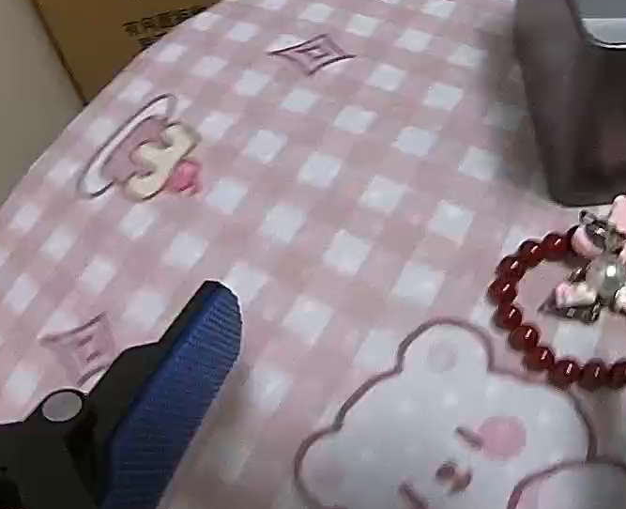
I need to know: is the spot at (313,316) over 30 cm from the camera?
No.

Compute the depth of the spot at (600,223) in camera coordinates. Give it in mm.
That's 150 mm.

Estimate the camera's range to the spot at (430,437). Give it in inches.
That's 5.8 in.

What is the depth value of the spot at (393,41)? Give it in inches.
8.7 in, roughly.

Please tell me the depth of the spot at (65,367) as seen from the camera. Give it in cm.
17.5 cm.

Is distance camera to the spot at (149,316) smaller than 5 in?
No.

